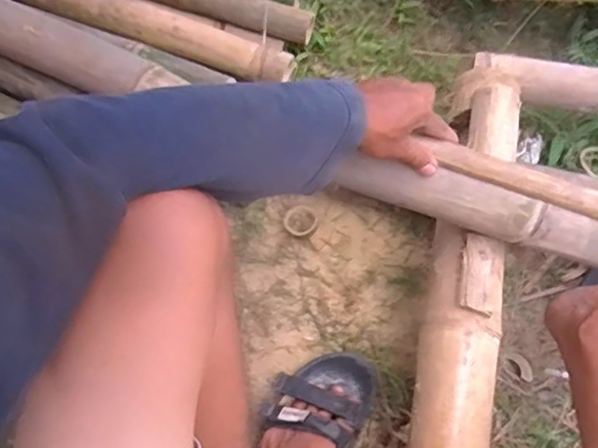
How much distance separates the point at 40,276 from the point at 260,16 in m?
0.82

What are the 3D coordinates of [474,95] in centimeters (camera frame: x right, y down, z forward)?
(24.4, -17.7, 80.9)

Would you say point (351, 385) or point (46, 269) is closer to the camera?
point (46, 269)

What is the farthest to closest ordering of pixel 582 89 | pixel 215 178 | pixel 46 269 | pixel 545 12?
pixel 545 12
pixel 582 89
pixel 215 178
pixel 46 269

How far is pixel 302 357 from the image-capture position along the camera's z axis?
0.79 meters

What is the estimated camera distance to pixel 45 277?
0.29 meters

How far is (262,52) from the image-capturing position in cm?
93.1

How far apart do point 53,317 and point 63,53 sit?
0.69 meters

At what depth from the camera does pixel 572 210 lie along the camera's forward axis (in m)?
0.64

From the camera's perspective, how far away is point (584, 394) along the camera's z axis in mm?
569

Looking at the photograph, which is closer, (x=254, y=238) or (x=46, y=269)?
(x=46, y=269)

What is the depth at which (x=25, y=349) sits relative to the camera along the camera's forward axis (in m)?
0.30

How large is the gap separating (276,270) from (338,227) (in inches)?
4.65

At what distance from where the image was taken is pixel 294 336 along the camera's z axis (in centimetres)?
80.9

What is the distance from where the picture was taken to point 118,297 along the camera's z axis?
0.38m

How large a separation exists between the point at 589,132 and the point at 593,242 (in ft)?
1.24

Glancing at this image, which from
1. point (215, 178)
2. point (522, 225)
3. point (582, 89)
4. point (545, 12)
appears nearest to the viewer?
point (215, 178)

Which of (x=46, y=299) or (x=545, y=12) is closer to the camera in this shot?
(x=46, y=299)

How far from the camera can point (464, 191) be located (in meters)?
0.63

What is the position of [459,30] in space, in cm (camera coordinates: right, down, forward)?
(30.4, -36.5, 111.3)

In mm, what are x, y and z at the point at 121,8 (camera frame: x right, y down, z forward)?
(-286, -346, 969)

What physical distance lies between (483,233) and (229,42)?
0.52m

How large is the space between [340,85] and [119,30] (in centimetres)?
56.8
